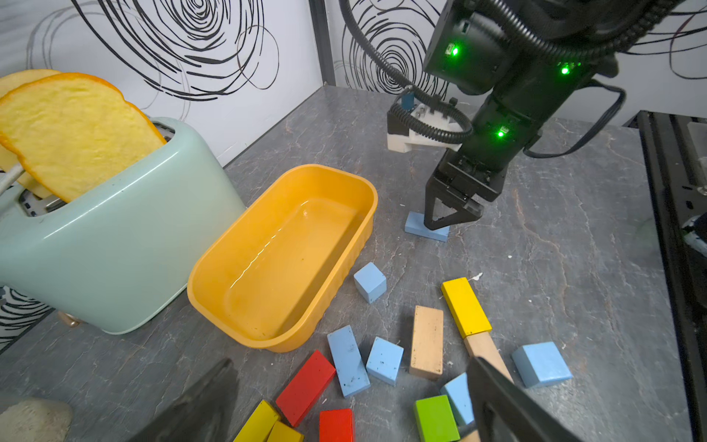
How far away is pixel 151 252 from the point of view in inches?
11.34

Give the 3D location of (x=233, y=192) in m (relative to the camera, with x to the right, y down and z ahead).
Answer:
(-0.175, -0.041, 0.366)

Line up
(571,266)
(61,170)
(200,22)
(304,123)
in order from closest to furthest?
(61,170) < (571,266) < (200,22) < (304,123)

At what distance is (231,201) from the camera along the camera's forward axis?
36.2 cm

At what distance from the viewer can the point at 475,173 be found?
0.833 feet

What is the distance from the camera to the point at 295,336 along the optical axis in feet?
0.813

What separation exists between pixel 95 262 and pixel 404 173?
0.430 metres

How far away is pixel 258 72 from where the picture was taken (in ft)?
1.906

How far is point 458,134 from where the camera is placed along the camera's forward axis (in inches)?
9.15

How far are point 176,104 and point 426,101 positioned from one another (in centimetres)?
46.1

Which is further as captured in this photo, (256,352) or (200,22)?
(200,22)

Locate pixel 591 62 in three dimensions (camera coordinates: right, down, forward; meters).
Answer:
(0.169, -0.106, 0.174)

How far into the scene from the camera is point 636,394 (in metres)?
0.230

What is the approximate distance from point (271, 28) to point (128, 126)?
0.451 metres

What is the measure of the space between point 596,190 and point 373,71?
57.8 centimetres

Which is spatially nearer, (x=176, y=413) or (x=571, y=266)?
(x=176, y=413)

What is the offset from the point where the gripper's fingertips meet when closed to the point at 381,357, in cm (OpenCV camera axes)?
(2.9, 7.6, 15.2)

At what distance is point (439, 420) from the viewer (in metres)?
0.212

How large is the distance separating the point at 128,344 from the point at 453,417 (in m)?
0.389

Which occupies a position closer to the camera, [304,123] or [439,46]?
[439,46]

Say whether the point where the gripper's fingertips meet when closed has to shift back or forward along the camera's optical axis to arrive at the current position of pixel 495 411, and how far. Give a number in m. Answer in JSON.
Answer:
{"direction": "back", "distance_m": 0.020}

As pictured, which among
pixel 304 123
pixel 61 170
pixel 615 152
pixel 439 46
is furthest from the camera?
pixel 304 123

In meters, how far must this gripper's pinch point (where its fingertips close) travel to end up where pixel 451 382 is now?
0.183

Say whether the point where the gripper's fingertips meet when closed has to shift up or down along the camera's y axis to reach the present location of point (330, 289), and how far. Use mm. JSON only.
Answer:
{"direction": "down", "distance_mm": 21}

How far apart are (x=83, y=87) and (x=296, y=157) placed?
1.062 ft

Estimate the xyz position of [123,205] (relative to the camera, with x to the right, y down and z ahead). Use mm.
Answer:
(-235, -16, 253)

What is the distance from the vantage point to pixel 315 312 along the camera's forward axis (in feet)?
0.877
